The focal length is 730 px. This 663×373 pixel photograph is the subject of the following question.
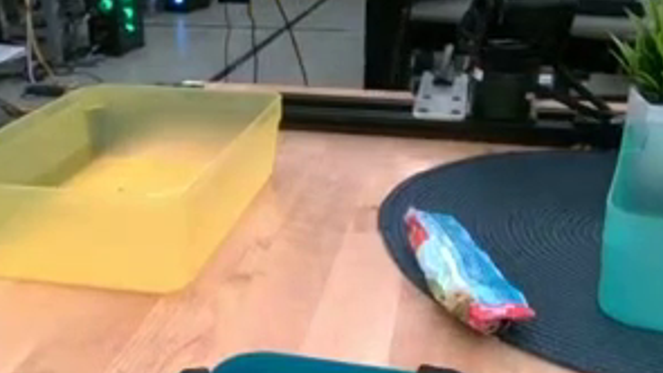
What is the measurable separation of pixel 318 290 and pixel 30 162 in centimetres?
26.5

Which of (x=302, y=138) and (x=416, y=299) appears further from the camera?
(x=302, y=138)

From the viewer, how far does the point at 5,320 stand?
407 mm

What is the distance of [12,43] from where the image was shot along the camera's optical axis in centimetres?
404.2

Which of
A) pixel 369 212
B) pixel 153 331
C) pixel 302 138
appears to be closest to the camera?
pixel 153 331

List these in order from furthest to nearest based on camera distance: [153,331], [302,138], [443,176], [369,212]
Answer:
[302,138] → [443,176] → [369,212] → [153,331]

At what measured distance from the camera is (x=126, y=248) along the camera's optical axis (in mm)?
426

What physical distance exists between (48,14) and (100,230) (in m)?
3.817

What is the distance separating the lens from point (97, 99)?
0.652m

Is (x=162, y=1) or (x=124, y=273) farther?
(x=162, y=1)

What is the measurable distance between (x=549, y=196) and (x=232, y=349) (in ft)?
1.031

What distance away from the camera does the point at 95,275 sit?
43.8 centimetres

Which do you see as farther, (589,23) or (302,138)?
(589,23)

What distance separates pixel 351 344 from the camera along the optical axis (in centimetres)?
40.0

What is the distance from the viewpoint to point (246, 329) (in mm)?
411

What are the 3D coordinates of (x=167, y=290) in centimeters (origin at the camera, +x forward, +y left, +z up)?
(44.1, 10.2, -6.5)

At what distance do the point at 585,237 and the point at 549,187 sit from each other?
9.3 centimetres

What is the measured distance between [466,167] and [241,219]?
22.0 cm

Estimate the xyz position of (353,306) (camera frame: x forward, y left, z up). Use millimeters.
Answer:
(436, -12, -72)

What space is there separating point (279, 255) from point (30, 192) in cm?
17.0

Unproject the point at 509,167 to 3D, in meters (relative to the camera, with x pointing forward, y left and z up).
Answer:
(0.663, -0.152, 0.015)

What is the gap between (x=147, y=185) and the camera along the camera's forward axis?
23.78 inches

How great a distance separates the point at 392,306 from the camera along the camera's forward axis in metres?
0.437
